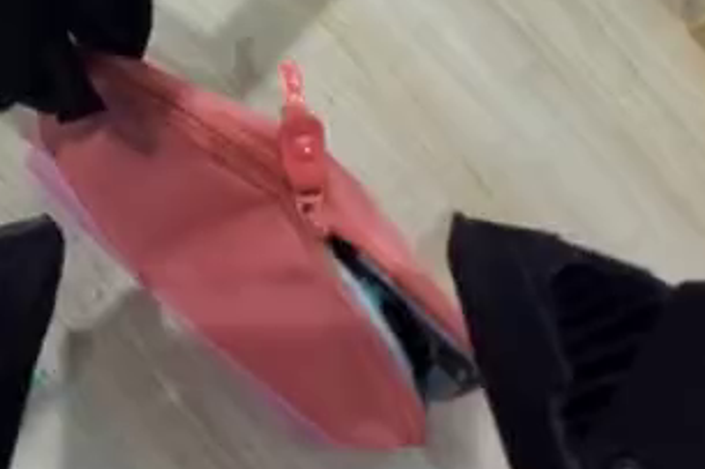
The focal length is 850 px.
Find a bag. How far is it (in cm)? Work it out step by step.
Location: (206, 190)
Edges: (98, 58), (445, 397)
Span in the image = √((445 - 98)² + (397 - 58)²) = 485 px
Actual span ≈ 19.9 cm
Depth = focal length · actual span / span in the image = 850 · 19.9 / 485 = 34.9 cm
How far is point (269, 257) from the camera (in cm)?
33.6
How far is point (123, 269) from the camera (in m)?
0.401
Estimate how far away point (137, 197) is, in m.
0.353
